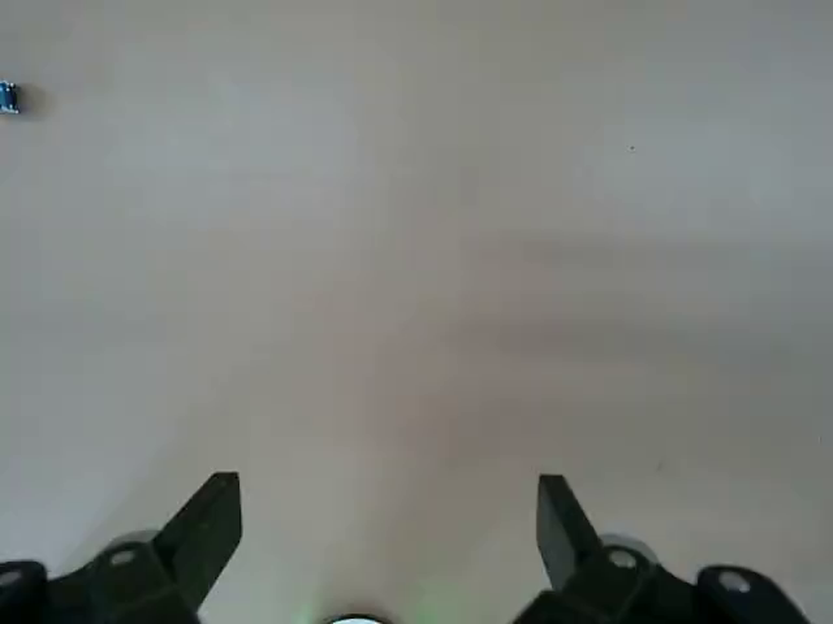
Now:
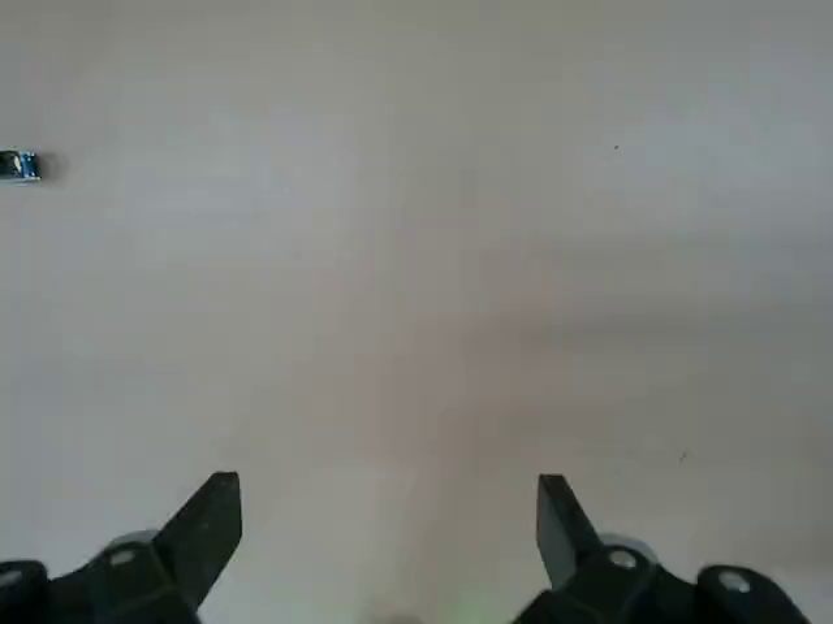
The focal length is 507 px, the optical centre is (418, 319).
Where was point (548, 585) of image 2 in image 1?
on the gripper
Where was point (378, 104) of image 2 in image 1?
[394, 74]
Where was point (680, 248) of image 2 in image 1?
[687, 258]
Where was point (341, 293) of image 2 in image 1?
[336, 269]
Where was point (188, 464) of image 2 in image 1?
[159, 431]
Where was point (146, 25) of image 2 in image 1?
out of view
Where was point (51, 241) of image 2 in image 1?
[29, 183]
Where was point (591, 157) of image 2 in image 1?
[609, 155]
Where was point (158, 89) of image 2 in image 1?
[158, 30]
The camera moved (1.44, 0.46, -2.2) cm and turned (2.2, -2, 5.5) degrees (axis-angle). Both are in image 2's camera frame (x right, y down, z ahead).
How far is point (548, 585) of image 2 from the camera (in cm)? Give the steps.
Same point in image 1: it moves with the camera, so can't triangulate
Estimated depth ≈ 68.3 cm
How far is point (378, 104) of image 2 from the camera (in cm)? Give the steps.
Same point in image 1: (394, 74)
Lens distortion: small
Corrected for the turn = (394, 74) rotated by (-2.2, 2, -5.5) degrees = (390, 100)
Shift in x = 390 - 378 = 12 px
Pixels from centre = 390 - 418 = -28 px
Depth = (focal length × move right - pixels from centre × move ahead) / shift = (507 × 1.44 - (-28) × (-2.2)) / 12 = (730.08 - 61.6) / 12 = 668.48 / 12 = 55.7 cm
